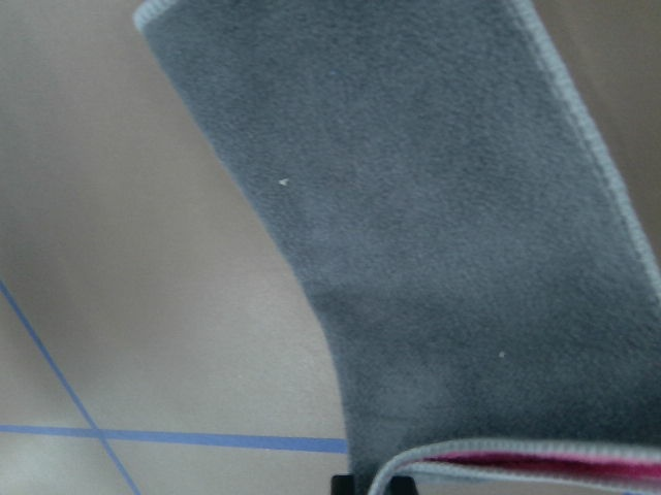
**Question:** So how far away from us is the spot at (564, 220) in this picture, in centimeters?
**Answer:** about 16.5 centimeters

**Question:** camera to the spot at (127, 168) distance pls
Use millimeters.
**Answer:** about 256 millimeters

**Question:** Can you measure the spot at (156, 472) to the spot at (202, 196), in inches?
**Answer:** about 10.9 inches

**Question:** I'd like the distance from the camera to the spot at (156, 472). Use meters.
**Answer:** about 0.395 meters

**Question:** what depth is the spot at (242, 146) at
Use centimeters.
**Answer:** about 20.5 centimeters

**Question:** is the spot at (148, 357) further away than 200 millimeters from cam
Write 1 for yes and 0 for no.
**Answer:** 1

